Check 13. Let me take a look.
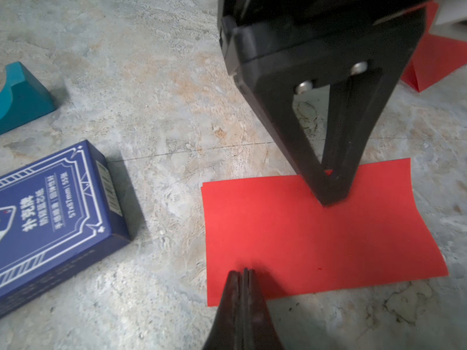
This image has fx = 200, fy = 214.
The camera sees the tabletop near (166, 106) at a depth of 15.4 centimeters.
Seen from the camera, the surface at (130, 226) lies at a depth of 11.3 centimeters.
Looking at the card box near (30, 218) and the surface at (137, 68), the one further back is the surface at (137, 68).
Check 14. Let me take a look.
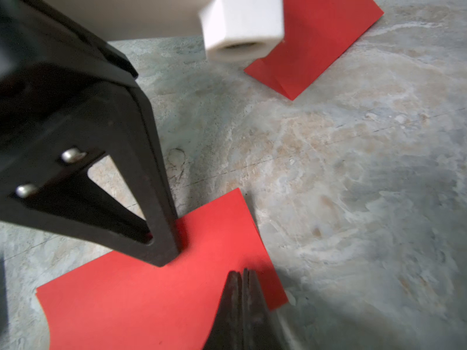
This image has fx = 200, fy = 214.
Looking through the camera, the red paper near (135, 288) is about 10.4 centimeters away.
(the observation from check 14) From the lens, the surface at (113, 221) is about 9.8 centimeters away.
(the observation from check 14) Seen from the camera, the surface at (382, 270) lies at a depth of 8.6 centimeters.
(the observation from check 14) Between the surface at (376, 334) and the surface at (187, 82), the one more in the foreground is the surface at (376, 334).
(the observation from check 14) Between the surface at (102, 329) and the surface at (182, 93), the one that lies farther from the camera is the surface at (182, 93).
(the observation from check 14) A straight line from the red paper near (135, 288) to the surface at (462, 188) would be 17.0 centimeters long.
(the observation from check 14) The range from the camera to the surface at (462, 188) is 9.3 centimeters.
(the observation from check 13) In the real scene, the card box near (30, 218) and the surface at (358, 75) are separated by 16.1 centimeters, point to point.
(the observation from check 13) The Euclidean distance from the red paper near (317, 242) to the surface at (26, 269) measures 13.4 centimeters.
